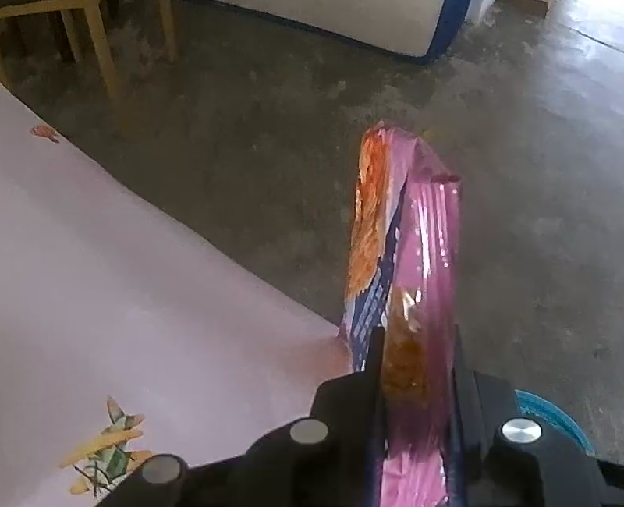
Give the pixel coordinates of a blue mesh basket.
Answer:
(559,423)

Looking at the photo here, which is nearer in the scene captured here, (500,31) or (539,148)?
(539,148)

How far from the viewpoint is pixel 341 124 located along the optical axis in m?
1.10

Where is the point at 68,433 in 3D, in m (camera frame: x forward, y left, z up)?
(0.261, 0.159, -0.112)

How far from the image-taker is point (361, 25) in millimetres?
1220

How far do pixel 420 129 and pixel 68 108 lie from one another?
0.96m

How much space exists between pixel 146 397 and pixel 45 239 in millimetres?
164

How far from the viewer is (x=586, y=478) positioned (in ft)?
0.20

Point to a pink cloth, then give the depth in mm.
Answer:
[25,274], 327 mm

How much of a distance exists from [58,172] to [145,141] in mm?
740

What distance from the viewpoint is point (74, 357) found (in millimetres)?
290

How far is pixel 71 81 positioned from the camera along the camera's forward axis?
125.3 cm

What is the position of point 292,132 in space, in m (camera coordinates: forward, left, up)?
(1.083, 0.049, 0.274)

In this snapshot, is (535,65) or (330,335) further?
(535,65)

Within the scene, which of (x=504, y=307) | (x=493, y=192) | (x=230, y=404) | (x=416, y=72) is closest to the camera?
(x=230, y=404)

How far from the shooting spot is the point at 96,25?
2.749 ft

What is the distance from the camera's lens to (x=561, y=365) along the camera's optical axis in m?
0.75

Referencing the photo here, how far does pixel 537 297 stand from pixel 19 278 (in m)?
0.82

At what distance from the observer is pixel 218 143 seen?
1074mm
